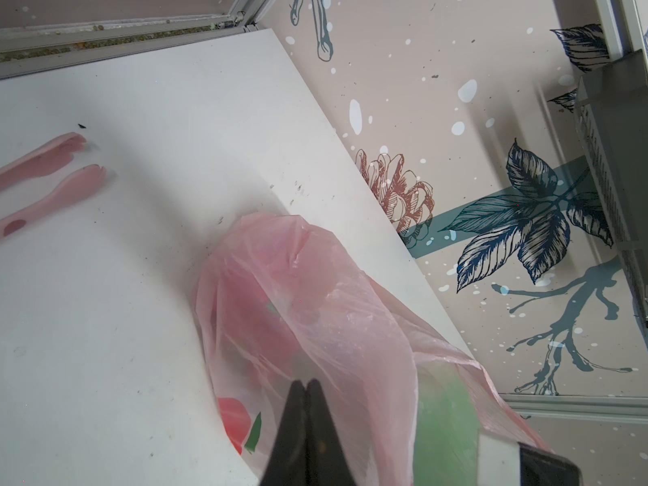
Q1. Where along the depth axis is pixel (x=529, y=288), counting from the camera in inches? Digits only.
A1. 27.3

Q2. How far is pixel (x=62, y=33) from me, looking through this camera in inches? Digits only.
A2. 10.9

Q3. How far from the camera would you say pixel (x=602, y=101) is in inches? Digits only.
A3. 13.6

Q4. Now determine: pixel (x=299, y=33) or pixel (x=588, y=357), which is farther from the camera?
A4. pixel (x=588, y=357)

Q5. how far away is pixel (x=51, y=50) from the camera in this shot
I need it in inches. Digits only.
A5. 10.4

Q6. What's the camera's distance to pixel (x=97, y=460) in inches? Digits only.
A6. 7.1

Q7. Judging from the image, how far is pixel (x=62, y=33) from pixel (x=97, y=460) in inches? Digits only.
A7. 15.6

